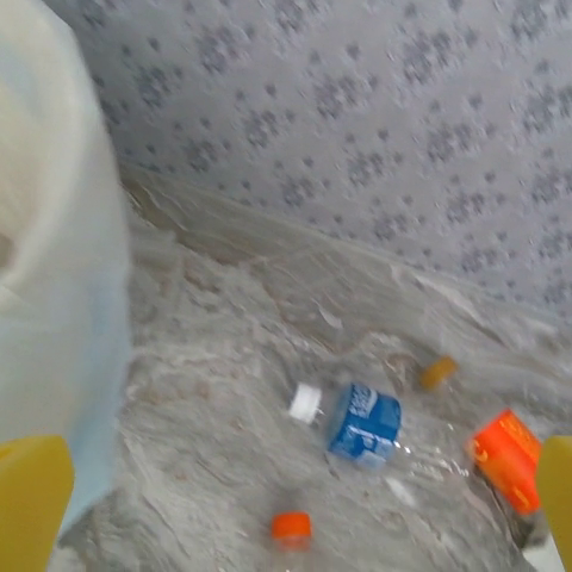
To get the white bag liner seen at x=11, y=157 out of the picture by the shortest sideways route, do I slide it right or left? left
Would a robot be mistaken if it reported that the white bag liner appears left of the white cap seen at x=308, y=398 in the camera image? no
